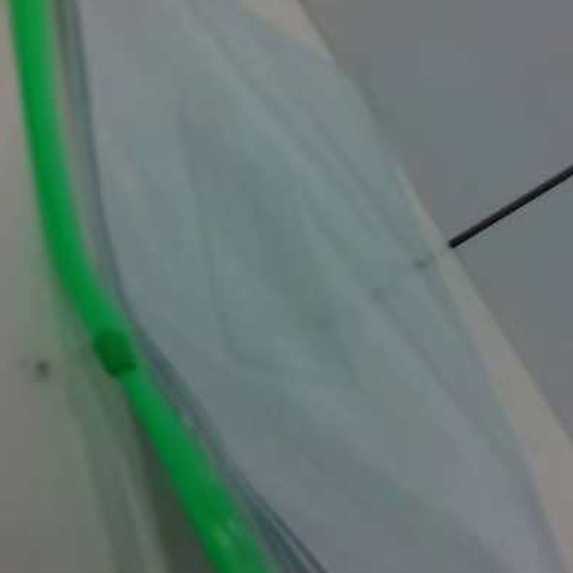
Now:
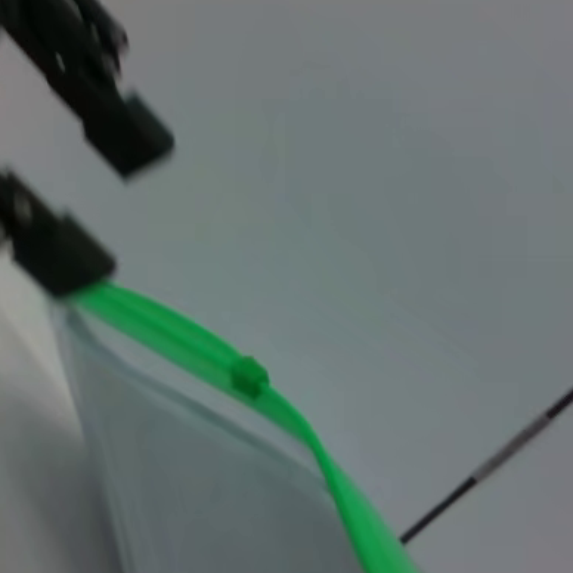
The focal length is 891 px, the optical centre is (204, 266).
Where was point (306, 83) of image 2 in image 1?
out of view
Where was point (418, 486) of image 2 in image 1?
out of view
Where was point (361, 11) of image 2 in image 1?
out of view
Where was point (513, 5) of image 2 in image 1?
out of view
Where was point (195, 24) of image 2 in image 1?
out of view
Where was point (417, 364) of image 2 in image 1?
out of view
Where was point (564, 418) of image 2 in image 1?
out of view
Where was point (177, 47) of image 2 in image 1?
out of view
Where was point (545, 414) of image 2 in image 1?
out of view
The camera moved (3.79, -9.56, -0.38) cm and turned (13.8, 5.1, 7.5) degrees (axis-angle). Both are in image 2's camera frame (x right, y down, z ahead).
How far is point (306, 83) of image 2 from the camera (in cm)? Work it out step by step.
Match in image 1: out of view, so can't triangulate
Depth ≈ 46.0 cm
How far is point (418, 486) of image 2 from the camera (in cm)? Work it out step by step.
Match in image 1: out of view, so can't triangulate
Depth ≈ 45.2 cm
